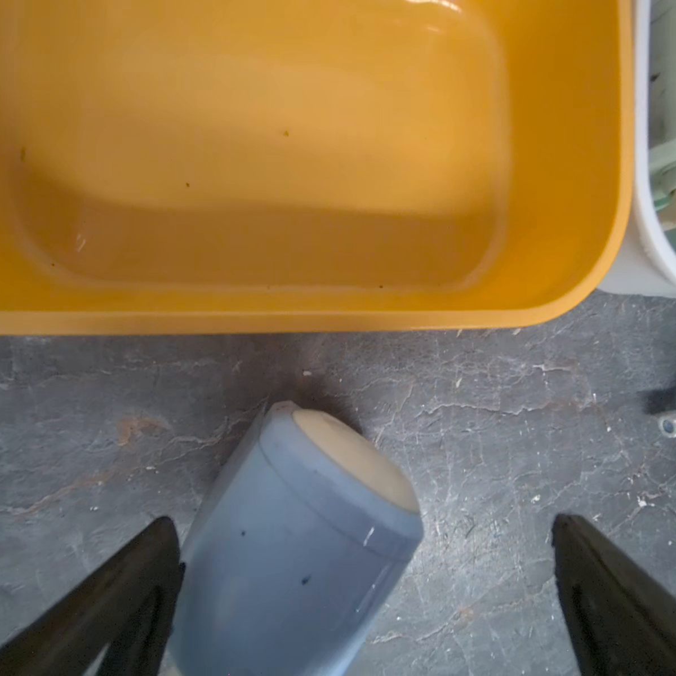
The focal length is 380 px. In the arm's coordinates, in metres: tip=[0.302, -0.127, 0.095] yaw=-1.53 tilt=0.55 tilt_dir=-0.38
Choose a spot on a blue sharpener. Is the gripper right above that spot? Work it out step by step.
Blue sharpener: at (284, 555)
Spot straight below the gripper: (361, 541)
Offset right in the image ≈ -0.019 m
Offset up in the image ≈ 0.001 m
Image right, in the arm's axes = (cos(yaw), sin(yaw)) = (cos(-1.53), sin(-1.53)) = (0.041, -0.999)
Image up, in the arm's axes = (-sin(yaw), cos(yaw)) = (0.999, 0.041)
Move = offset right × image right + offset up × image up = -0.019 × (0.041, -0.999) + 0.001 × (0.999, 0.041) = (0.000, 0.019) m
Target = tip + move = (0.302, -0.127) + (0.000, 0.019) = (0.302, -0.108) m
Distance to move = √(0.000² + 0.019²) = 0.019 m
Lined up (within 0.02 m)? 0.019 < 0.02, so yes
